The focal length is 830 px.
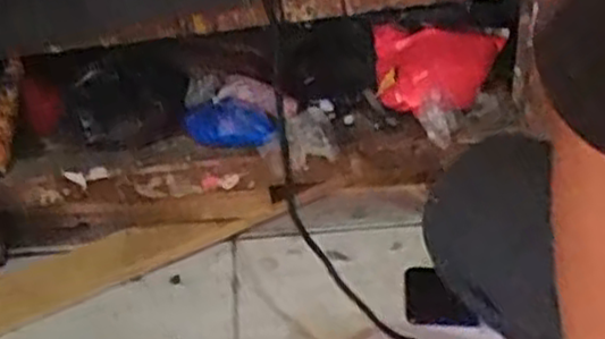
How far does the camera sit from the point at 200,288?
0.886 metres

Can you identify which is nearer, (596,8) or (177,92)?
(596,8)

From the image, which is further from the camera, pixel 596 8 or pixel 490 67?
pixel 490 67

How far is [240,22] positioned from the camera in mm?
715

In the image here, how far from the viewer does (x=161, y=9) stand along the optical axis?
74.8 centimetres

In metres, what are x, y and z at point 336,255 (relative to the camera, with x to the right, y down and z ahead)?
(0.035, 0.089, 0.879)

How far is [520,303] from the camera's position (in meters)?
0.547

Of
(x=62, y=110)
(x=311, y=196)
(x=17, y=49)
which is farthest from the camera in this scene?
(x=311, y=196)

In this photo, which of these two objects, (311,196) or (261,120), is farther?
(311,196)

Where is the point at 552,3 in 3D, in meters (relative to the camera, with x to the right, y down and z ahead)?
(0.215, -0.144, 0.736)

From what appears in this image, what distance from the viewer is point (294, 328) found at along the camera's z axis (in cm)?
80.7

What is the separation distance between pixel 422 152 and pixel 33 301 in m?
0.427

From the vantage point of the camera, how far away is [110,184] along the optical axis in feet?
2.709

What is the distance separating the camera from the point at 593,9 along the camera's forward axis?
29.52 inches

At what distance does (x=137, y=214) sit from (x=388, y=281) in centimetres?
27.3

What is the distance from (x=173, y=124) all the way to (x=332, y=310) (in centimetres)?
25.2

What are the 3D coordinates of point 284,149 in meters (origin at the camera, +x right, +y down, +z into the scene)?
(-0.018, -0.020, 0.797)

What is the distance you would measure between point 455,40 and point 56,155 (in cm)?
41.9

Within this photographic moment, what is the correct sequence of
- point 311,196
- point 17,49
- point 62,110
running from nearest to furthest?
point 17,49
point 62,110
point 311,196

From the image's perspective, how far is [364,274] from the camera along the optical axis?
0.863m

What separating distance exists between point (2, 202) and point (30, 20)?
0.744 ft

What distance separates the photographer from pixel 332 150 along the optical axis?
2.671ft

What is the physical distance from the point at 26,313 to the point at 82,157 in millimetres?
169
